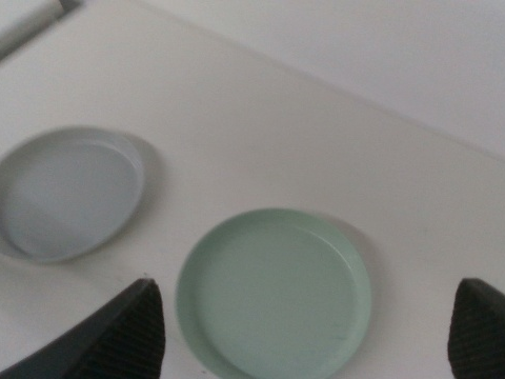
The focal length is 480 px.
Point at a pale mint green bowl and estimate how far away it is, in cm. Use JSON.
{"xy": [274, 288], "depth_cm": 47.6}
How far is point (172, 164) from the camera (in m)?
0.573
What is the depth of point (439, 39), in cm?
51.0
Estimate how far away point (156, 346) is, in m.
0.112
